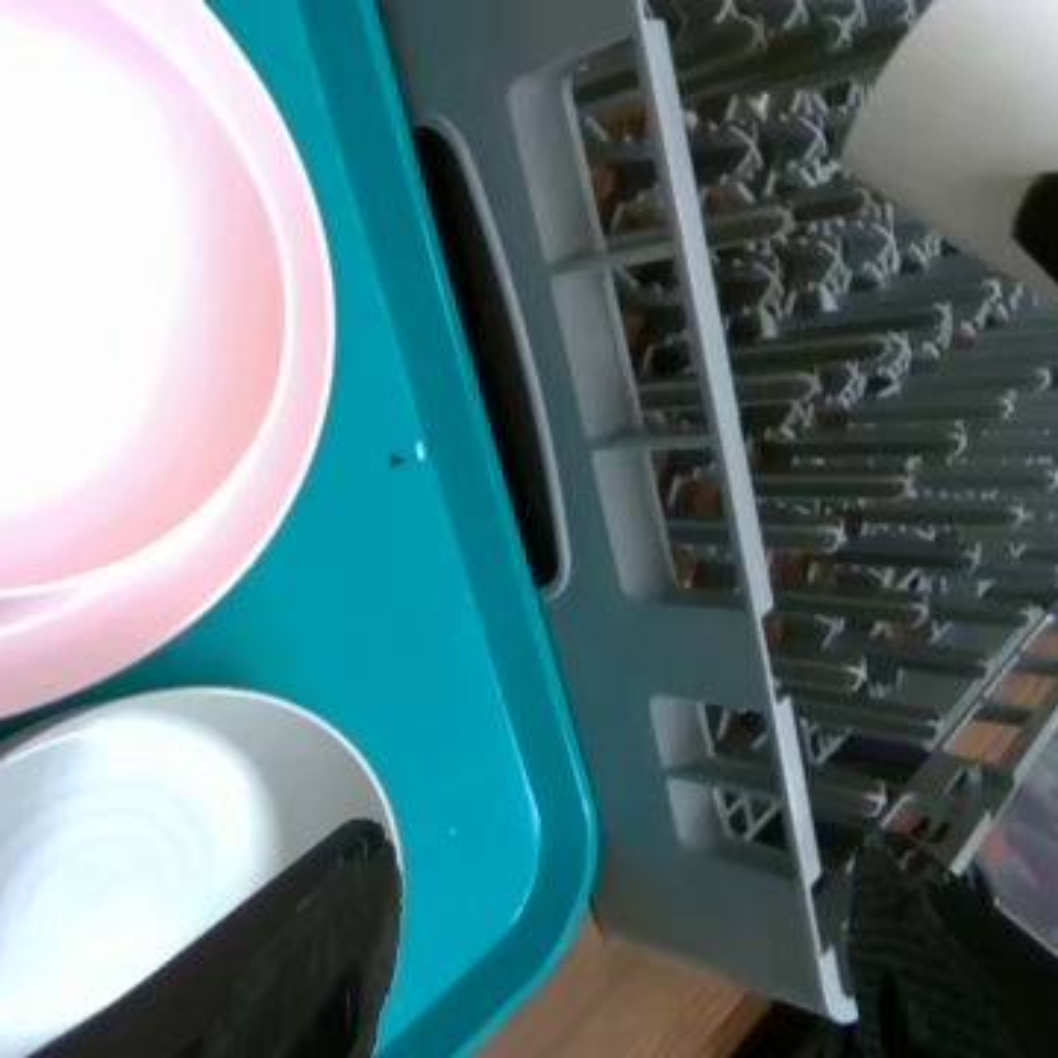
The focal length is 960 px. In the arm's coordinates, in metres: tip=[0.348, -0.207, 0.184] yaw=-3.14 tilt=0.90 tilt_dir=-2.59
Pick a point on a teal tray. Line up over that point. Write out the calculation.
Teal tray: pixel (374, 627)
Spot straight below the gripper: (57, 659)
Error right in the picture: about 0.095 m
Error up in the picture: about -0.003 m
Picture right, in the arm's axes = (cos(yaw), sin(yaw)) = (cos(-3.14), sin(-3.14)) = (-1.000, -0.002)
Picture up, in the arm's axes = (-sin(yaw), cos(yaw)) = (0.002, -1.000)
Move = error right * picture right + error up * picture up = 0.095 * (-1.000, -0.002) + (-0.003) * (0.002, -1.000) = (-0.095, 0.003) m
New position = tip + move = (0.348, -0.207) + (-0.095, 0.003) = (0.253, -0.204) m
Length of the move = sqrt((-0.095)^2 + 0.003^2) = 0.095 m
Already lined up (within 0.02 m)? 0.095 >= 0.02, so no
